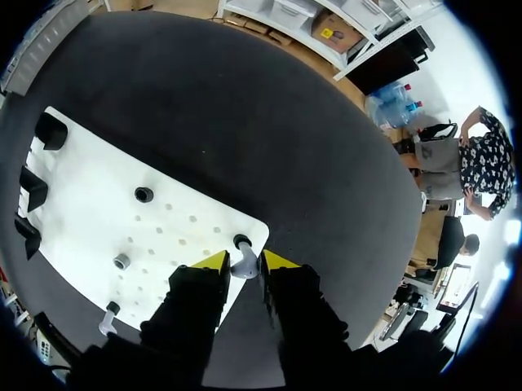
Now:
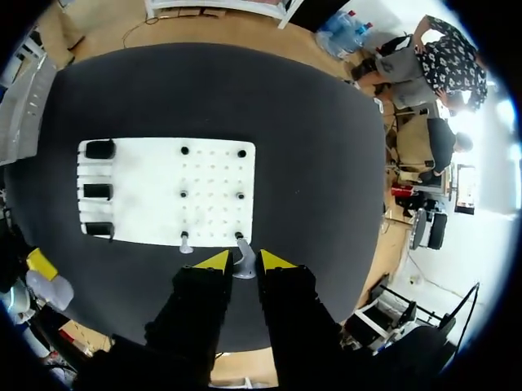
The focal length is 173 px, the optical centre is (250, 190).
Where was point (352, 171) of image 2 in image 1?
[374, 285]
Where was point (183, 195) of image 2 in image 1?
[117, 264]
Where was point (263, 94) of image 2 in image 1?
[316, 146]
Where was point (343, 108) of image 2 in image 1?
[396, 202]
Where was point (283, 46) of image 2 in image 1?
hidden
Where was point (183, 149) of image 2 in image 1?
[140, 192]
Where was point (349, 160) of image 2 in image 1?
[377, 272]
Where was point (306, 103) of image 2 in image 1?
[364, 182]
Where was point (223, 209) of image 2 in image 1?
hidden
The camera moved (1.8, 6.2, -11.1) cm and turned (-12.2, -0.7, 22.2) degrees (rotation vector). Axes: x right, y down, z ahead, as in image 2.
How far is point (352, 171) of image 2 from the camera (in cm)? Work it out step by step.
Same point in image 1: (374, 285)
Lens distortion: too large to triangulate
Depth by eye ≈ 31.4 cm
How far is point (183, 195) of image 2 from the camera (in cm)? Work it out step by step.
Same point in image 1: (117, 264)
Lens distortion: too large to triangulate
Depth by eye ≈ 22.1 cm
